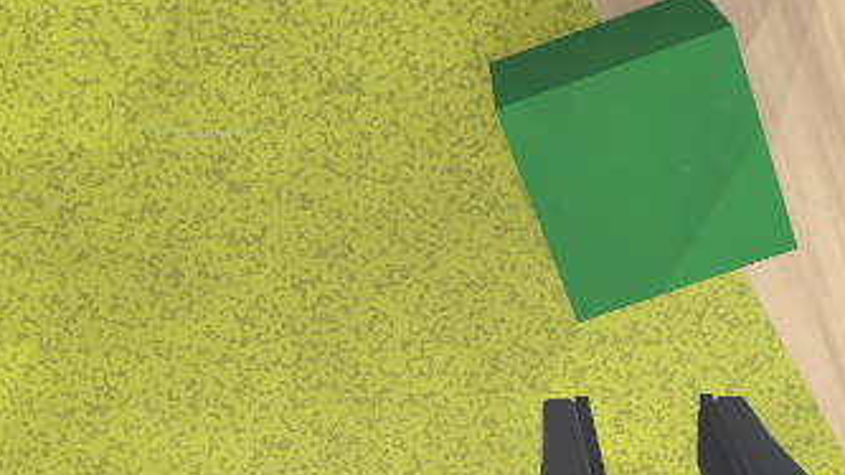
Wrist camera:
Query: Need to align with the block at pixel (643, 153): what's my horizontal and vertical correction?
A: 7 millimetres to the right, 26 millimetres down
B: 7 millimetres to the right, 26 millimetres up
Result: B
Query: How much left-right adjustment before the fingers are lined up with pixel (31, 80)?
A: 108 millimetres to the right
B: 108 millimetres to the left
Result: B
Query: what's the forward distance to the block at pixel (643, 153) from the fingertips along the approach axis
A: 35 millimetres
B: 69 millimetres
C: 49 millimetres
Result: C
